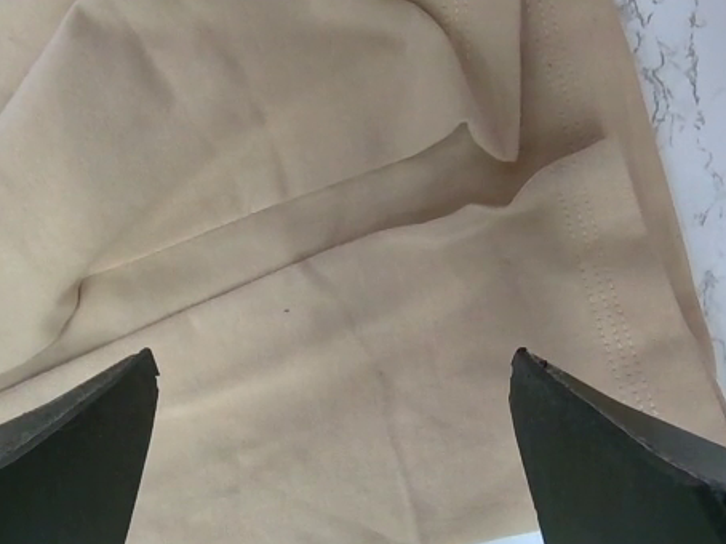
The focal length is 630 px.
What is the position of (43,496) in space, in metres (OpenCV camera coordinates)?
(-0.048, 0.034, 0.091)

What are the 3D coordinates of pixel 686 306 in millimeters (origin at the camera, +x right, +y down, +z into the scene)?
(100, 11, 196)

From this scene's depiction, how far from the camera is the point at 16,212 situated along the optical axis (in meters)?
0.20

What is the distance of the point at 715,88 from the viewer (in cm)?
18.5

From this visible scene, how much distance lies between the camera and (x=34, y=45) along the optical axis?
20.9 cm

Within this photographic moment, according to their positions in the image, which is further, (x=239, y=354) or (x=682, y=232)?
(x=239, y=354)

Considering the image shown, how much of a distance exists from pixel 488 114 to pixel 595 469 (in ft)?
0.40

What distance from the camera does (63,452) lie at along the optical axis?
98mm

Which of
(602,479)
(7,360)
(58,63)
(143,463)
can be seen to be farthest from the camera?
(7,360)

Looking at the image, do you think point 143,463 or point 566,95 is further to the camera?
point 566,95

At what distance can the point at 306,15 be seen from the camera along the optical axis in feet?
0.64

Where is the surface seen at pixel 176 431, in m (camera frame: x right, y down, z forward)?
(-0.069, 0.059, 0.226)

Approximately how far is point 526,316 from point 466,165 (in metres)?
0.05

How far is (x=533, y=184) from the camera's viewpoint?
7.73 inches

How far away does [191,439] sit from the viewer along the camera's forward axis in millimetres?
226

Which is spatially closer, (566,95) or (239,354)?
(566,95)

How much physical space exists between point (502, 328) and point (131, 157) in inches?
5.23

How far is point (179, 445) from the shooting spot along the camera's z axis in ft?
0.75

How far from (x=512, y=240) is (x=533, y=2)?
7.1 centimetres

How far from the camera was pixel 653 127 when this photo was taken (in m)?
0.19

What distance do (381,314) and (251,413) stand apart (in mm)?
60

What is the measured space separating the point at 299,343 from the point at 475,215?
73mm

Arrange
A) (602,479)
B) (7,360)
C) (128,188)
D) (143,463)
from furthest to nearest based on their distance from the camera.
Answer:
(7,360), (128,188), (143,463), (602,479)
